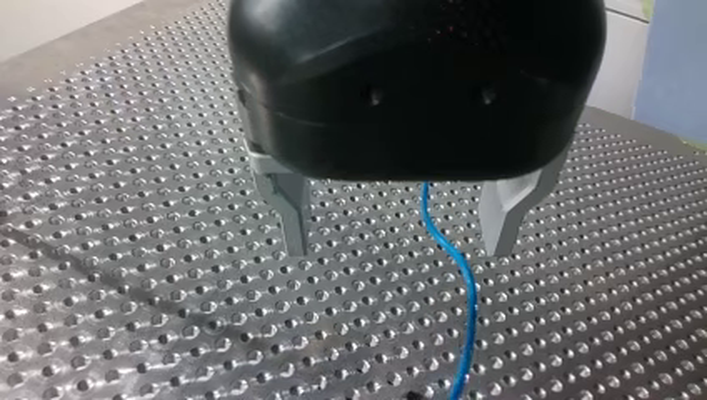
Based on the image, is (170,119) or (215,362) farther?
(170,119)

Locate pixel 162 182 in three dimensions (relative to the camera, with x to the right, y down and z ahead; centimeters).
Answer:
(-15.0, -2.2, 39.1)

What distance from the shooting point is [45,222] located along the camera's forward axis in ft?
1.095

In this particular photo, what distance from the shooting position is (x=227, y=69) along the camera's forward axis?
54.8 cm

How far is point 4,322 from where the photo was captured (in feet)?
0.904

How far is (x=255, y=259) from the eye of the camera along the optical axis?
13.92 inches

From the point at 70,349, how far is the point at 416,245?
0.241 m

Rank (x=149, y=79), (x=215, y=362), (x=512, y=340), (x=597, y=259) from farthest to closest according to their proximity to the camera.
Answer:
(x=149, y=79), (x=597, y=259), (x=512, y=340), (x=215, y=362)

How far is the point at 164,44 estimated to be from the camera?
557 millimetres

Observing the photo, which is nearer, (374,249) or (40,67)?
(374,249)

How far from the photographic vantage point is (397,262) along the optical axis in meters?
0.386

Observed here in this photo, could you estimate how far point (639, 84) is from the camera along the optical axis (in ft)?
2.991

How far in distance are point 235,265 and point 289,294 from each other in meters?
0.044

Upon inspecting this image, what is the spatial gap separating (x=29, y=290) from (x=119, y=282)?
4.7cm

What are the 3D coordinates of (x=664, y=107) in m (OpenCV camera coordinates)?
(0.533, -0.180, 0.885)

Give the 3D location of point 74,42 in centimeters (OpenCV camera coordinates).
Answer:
(-28.8, -17.1, 51.7)

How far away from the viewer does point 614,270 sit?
43.5 centimetres

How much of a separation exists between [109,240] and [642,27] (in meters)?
1.072

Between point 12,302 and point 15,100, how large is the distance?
21.9 cm

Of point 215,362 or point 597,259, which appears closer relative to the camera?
point 215,362

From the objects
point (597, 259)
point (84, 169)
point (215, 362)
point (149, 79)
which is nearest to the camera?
point (215, 362)

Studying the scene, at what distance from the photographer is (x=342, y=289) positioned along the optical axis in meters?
0.350

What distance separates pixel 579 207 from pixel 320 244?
0.274 m
